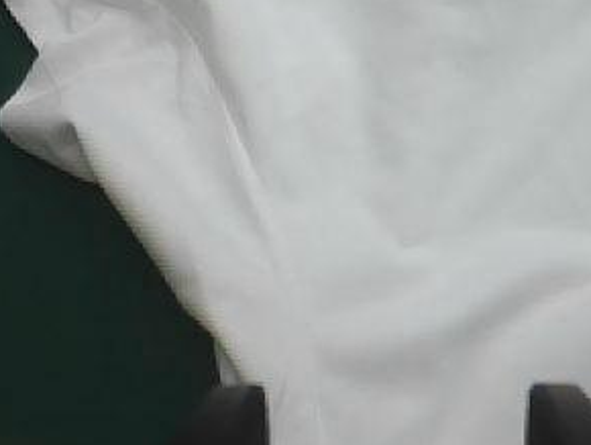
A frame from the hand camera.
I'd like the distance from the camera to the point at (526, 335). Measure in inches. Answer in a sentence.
The photo places the point at (526, 335) at a depth of 13.8 inches.
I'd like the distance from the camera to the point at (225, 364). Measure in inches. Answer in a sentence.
The photo places the point at (225, 364) at a depth of 13.7 inches.
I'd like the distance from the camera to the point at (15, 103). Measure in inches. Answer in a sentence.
The photo places the point at (15, 103) at a depth of 14.9 inches.
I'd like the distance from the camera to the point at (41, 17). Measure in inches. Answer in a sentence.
The photo places the point at (41, 17) at a depth of 15.3 inches.
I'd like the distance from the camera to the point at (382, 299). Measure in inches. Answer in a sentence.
The photo places the point at (382, 299) at a depth of 14.1 inches.
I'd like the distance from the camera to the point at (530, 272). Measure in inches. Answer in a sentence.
The photo places the point at (530, 272) at a depth of 14.0 inches.
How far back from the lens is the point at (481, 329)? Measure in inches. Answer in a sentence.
Along the camera's viewing axis, the point at (481, 329) is 13.9 inches out.
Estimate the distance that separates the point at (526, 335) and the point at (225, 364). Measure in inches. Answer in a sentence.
Measured in 3D, the distance from the point at (526, 335) to the point at (225, 364) is 4.1 inches.
